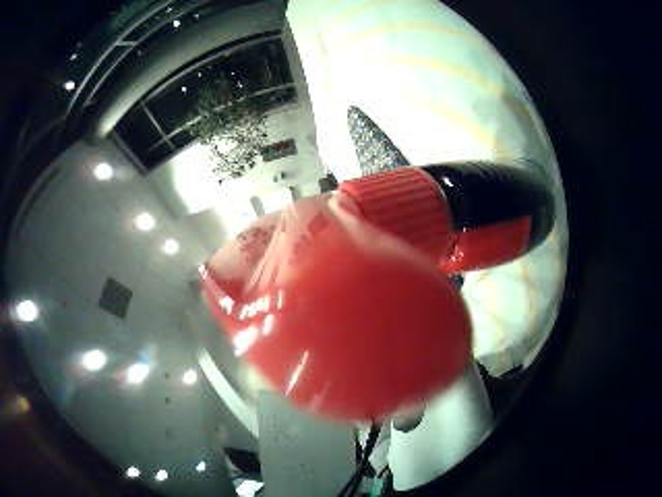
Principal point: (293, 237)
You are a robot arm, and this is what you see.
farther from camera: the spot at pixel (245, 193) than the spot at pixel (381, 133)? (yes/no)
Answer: yes
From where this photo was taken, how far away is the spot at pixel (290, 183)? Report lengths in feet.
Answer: 13.0 ft
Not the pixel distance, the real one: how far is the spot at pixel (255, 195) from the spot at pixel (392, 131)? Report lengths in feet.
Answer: 13.1 ft
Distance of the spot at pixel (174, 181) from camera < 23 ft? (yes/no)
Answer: yes
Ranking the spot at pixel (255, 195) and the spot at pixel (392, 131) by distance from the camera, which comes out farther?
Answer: the spot at pixel (255, 195)
